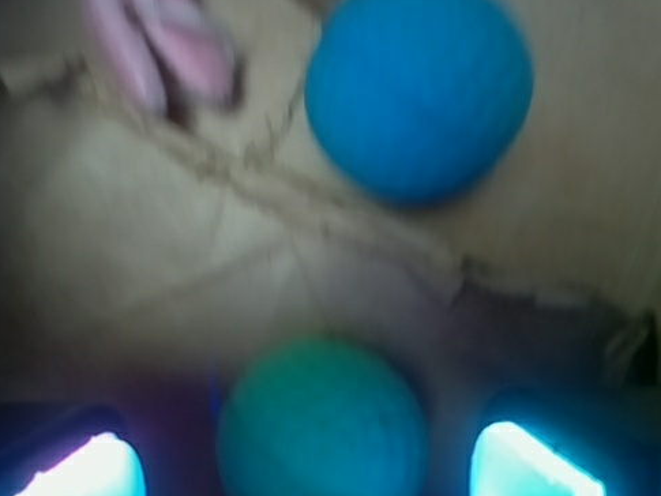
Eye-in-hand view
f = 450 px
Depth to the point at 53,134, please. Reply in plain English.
The distance from the camera to the point at 53,134 is 8.9 cm.
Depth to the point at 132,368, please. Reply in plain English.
The distance from the camera to the point at 132,368 is 9.3 cm.
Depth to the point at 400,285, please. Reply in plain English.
The distance from the camera to the point at 400,285 is 9.8 cm.
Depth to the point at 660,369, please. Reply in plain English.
The distance from the camera to the point at 660,369 is 10.5 cm.
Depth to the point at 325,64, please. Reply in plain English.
The distance from the camera to the point at 325,64 is 7.5 cm.
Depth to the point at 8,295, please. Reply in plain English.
The distance from the camera to the point at 8,295 is 9.0 cm.
